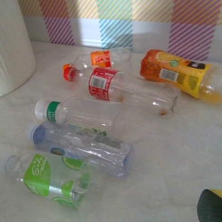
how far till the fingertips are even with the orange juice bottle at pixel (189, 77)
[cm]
around 31.1 cm

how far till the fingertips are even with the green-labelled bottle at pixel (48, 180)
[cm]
around 15.2 cm

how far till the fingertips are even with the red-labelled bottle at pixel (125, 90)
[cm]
around 31.4 cm

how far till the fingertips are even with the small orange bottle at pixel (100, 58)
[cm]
around 41.2 cm

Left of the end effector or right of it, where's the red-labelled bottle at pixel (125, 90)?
right

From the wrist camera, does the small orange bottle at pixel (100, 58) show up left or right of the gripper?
right

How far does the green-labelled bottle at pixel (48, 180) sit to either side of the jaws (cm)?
left 5.3 cm

